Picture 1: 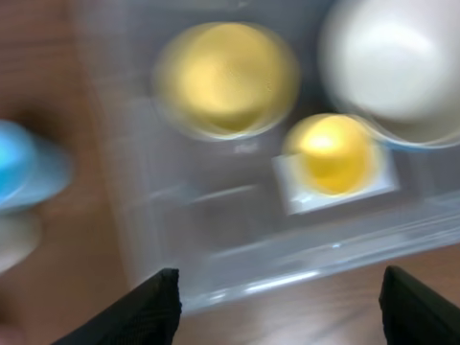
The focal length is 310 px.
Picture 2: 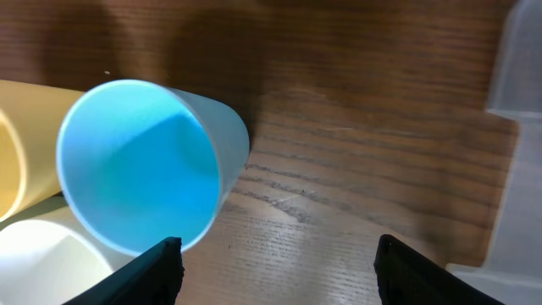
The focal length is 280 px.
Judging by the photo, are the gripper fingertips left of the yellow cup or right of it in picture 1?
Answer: Left
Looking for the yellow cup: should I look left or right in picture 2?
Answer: Left
